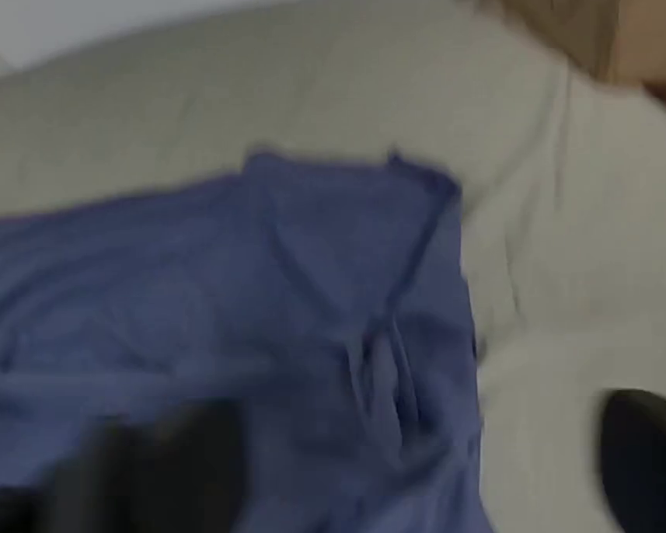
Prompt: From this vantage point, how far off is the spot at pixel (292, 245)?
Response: 0.334m

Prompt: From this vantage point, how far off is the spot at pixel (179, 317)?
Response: 0.313m

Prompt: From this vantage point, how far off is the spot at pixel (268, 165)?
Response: 0.397m

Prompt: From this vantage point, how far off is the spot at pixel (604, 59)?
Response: 0.437m

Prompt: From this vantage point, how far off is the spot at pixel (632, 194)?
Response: 0.329m

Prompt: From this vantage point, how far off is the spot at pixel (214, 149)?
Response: 0.474m

